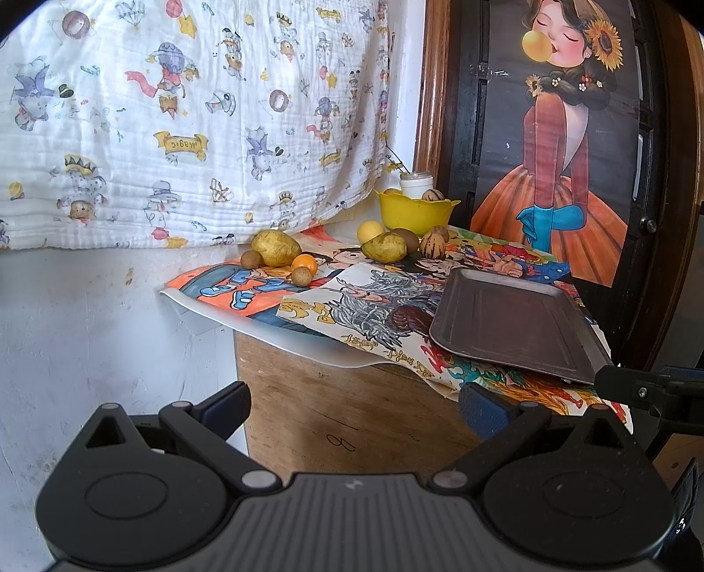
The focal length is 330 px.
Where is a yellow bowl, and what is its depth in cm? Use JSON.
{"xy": [416, 215], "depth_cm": 72.2}
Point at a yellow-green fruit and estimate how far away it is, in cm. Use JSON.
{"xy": [277, 249], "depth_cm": 43.9}
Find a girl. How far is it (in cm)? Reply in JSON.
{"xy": [539, 207], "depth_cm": 95.4}
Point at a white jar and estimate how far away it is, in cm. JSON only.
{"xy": [414, 183], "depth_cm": 72.4}
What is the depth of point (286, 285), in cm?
39.3
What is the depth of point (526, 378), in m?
0.258
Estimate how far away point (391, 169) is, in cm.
79.2
